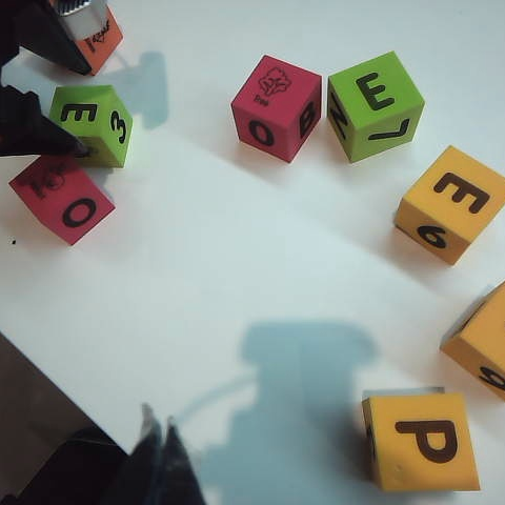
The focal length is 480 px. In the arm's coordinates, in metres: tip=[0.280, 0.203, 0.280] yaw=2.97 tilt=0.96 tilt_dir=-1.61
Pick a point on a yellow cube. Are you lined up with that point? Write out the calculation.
Yellow cube: at (459, 194)
Where the gripper would land if lowered vertically: (269, 448)
Error right in the picture ≈ 0.131 m
Error up in the picture ≈ 0.153 m
Picture right, in the arm's axes = (cos(yaw), sin(yaw)) = (cos(2.97), sin(2.97)) = (-0.985, 0.171)
Picture up, in the arm's axes = (-sin(yaw), cos(yaw)) = (-0.171, -0.985)
Move = error right × picture right + error up × picture up = 0.131 × (-0.985, 0.171) + 0.153 × (-0.171, -0.985) = (-0.155, -0.128) m
New position = tip + move = (0.280, 0.203) + (-0.155, -0.128) = (0.125, 0.075) m
Length of the move = √((-0.155)² + (-0.128)²) = 0.201 m
Lined up (within 0.02 m)? 0.201 ≥ 0.02, so no
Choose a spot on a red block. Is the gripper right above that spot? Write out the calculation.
Red block: at (277, 105)
Where the gripper would land if lowered vertically: (269, 448)
Error right in the picture ≈ 0.019 m
Error up in the picture ≈ 0.237 m
Picture right, in the arm's axes = (cos(yaw), sin(yaw)) = (cos(2.97), sin(2.97)) = (-0.985, 0.171)
Picture up, in the arm's axes = (-sin(yaw), cos(yaw)) = (-0.171, -0.985)
Move = error right × picture right + error up × picture up = 0.019 × (-0.985, 0.171) + 0.237 × (-0.171, -0.985) = (-0.059, -0.230) m
New position = tip + move = (0.280, 0.203) + (-0.059, -0.230) = (0.221, -0.027) m
Length of the move = √((-0.059)² + (-0.230)²) = 0.237 m
Lined up (within 0.02 m)? 0.237 ≥ 0.02, so no
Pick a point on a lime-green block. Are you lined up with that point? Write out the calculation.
Lime-green block: at (375, 100)
Where the gripper would land if lowered vertically: (269, 448)
Error right in the picture ≈ 0.088 m
Error up in the picture ≈ 0.231 m
Picture right, in the arm's axes = (cos(yaw), sin(yaw)) = (cos(2.97), sin(2.97)) = (-0.985, 0.171)
Picture up, in the arm's axes = (-sin(yaw), cos(yaw)) = (-0.171, -0.985)
Move = error right × picture right + error up × picture up = 0.088 × (-0.985, 0.171) + 0.231 × (-0.171, -0.985) = (-0.126, -0.212) m
New position = tip + move = (0.280, 0.203) + (-0.126, -0.212) = (0.154, -0.009) m
Length of the move = √((-0.126)² + (-0.212)²) = 0.247 m
Lined up (within 0.02 m)? 0.247 ≥ 0.02, so no
